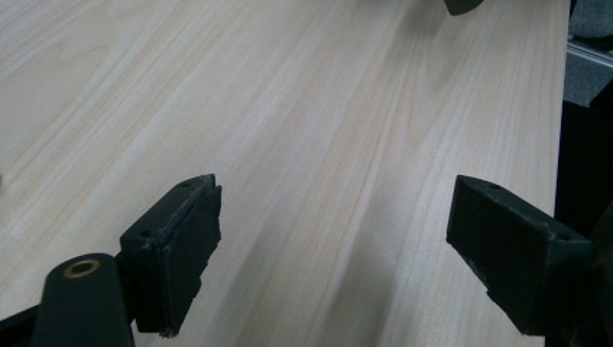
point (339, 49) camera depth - 0.178 m.
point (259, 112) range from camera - 0.156 m.
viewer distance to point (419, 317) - 0.120 m.
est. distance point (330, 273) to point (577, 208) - 0.257 m.
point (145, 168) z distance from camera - 0.139 m.
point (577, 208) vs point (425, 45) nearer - Point (425, 45).
